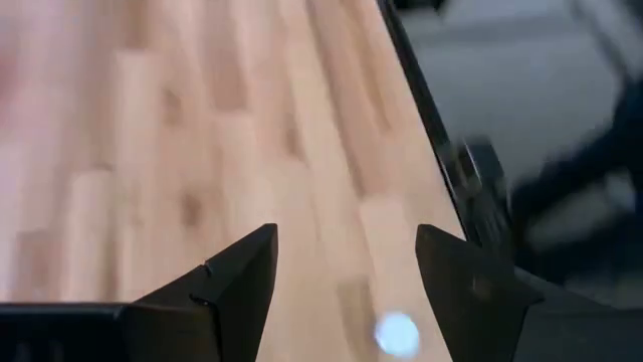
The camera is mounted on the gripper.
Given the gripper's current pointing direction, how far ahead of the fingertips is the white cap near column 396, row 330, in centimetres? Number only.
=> 12.7
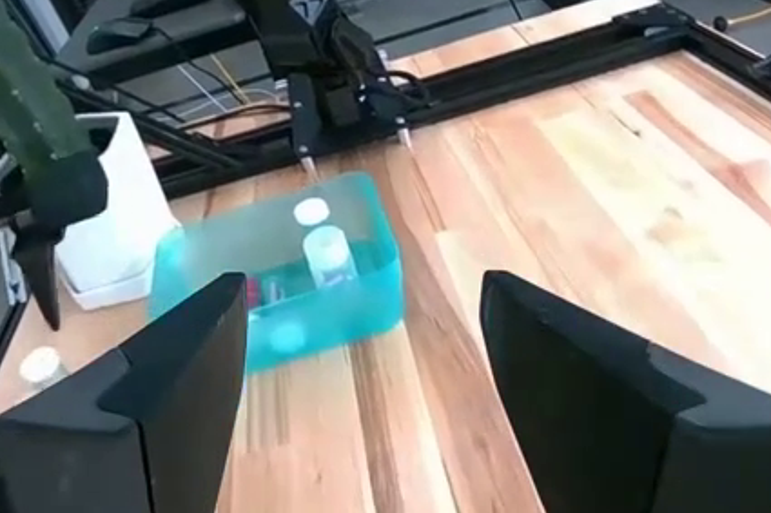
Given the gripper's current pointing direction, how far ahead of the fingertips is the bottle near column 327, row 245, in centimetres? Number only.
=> 29.1
